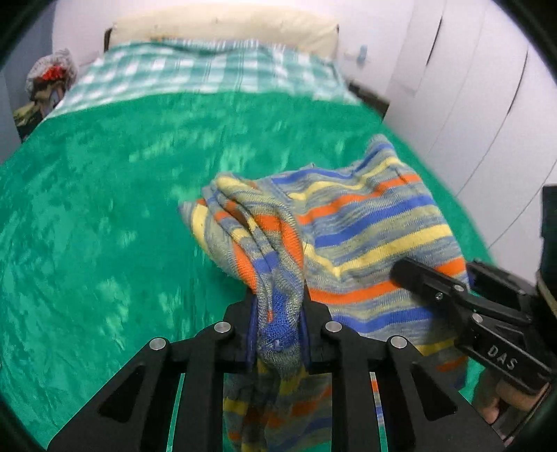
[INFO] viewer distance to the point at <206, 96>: 65.6 cm.
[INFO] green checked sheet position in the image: <208, 70>
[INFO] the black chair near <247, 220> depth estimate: Not in the image.
